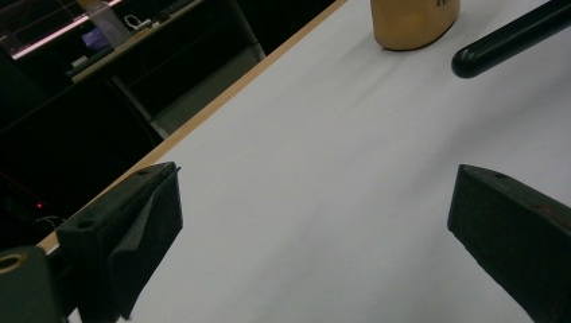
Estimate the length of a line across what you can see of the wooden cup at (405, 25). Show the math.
True span ≈ 7.0 cm
Opposite edges: (373, 25), (451, 25)
Span in the image = 451 - 373 = 78 px
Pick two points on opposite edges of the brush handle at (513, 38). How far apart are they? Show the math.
True span ≈ 1.1 cm
Opposite edges: (505, 24), (520, 51)
Span in the image = √((520 - 505)² + (51 - 24)²) = 31 px
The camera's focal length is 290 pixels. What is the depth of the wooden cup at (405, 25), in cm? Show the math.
Distance = focal length × true span / span in the image = 290 × 7.0 / 78 = 26.0 cm
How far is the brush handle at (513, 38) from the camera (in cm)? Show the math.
Distance = focal length × true span / span in the image = 290 × 1.1 / 31 = 10.3 cm
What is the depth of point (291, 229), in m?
0.190
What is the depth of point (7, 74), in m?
1.154
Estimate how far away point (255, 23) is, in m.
1.683
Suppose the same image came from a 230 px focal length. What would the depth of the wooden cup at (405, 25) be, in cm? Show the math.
Distance = focal length × true span / span in the image = 230 × 7.0 / 78 = 20.6 cm
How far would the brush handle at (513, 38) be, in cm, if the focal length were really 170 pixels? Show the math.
Distance = focal length × true span / span in the image = 170 × 1.1 / 31 = 6.0 cm
